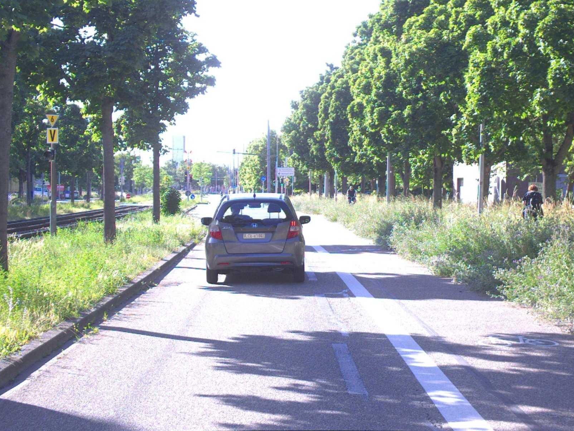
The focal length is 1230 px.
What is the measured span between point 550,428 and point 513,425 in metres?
0.24

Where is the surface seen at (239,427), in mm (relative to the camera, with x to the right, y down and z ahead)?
(-313, 1386, 8105)

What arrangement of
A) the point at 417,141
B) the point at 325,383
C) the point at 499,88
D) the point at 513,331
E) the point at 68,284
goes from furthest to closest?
the point at 417,141, the point at 499,88, the point at 68,284, the point at 513,331, the point at 325,383

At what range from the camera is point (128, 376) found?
1034 centimetres

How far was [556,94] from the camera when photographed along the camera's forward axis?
26802 millimetres

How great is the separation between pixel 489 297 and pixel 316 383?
8.31 m

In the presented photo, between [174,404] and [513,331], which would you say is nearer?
[174,404]

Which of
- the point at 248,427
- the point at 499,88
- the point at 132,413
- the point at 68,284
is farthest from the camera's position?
the point at 499,88

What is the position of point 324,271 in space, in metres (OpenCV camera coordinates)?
(0.74, 1.10, 24.29)

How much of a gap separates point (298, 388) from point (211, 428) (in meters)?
1.83

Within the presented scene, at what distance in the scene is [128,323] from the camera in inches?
579

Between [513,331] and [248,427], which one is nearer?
[248,427]

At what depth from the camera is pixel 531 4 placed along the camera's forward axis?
89.5 ft

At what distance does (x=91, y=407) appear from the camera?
8892 millimetres

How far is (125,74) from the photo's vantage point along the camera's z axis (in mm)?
25439

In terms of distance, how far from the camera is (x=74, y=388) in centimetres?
972

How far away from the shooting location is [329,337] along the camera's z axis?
43.8ft

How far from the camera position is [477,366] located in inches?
430

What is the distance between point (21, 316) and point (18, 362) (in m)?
2.07

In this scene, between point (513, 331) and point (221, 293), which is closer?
point (513, 331)

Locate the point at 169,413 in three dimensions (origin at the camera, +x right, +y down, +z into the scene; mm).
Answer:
(-831, 1387, 8674)

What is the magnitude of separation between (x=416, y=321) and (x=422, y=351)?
275cm

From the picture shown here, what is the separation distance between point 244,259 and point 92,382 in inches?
382
